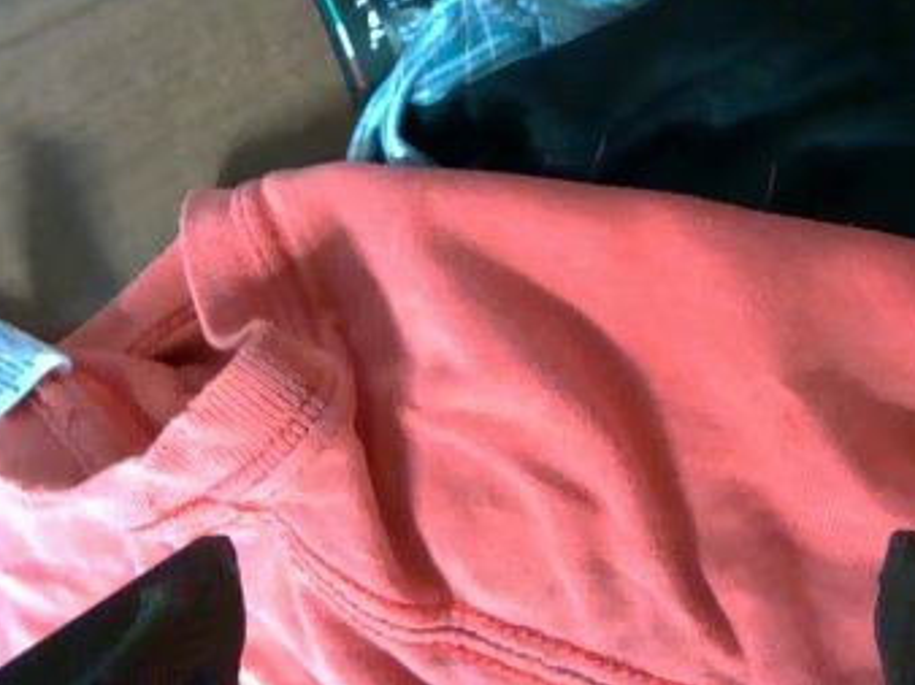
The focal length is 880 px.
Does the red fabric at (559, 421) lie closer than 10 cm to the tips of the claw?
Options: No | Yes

Yes

